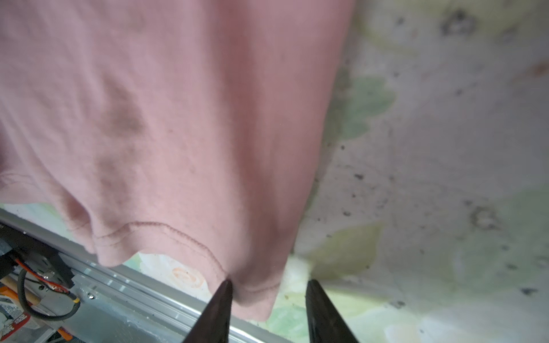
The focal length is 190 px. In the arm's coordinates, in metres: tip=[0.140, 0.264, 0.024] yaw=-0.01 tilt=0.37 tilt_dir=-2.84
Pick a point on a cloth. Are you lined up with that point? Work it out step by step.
Cloth: at (164, 103)
Where the gripper would land: (270, 282)
Gap right in the image ≈ -0.037 m
Gap up in the image ≈ 0.080 m
Image right, in the arm's axes = (cos(yaw), sin(yaw)) = (cos(-0.01), sin(-0.01)) = (1.000, -0.010)
Image up, in the arm's axes = (-sin(yaw), cos(yaw)) = (0.010, 1.000)
Move = gap right × image right + gap up × image up = -0.037 × (1.000, -0.010) + 0.080 × (0.010, 1.000) = (-0.036, 0.080) m
New position = tip + move = (0.140, 0.264) + (-0.036, 0.080) = (0.104, 0.344) m
Length of the move = √((-0.036)² + 0.080²) = 0.088 m
Lined up (within 0.02 m)? 0.088 ≥ 0.02, so no
